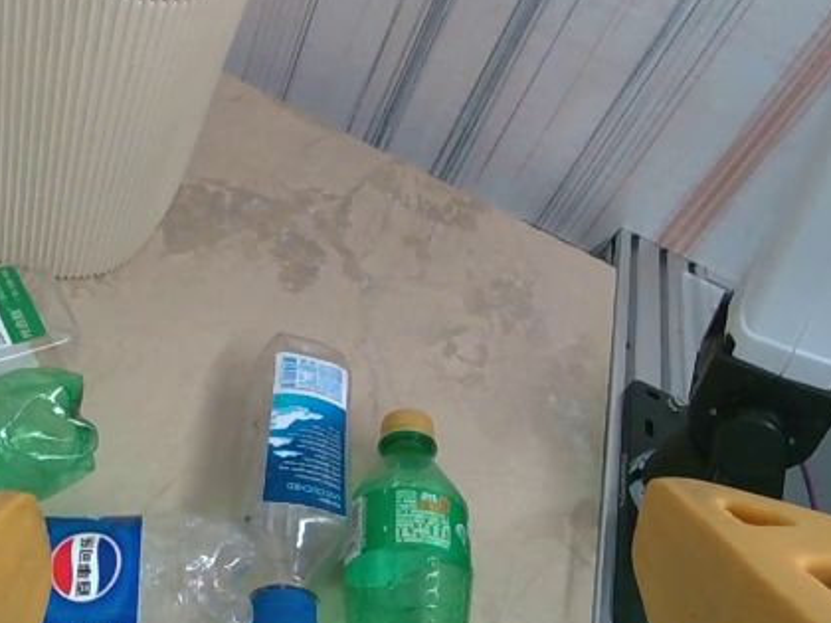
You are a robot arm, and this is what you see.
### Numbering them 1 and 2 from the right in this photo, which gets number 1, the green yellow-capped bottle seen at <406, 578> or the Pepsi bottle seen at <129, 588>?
The green yellow-capped bottle.

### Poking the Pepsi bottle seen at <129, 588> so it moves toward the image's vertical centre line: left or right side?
Left.

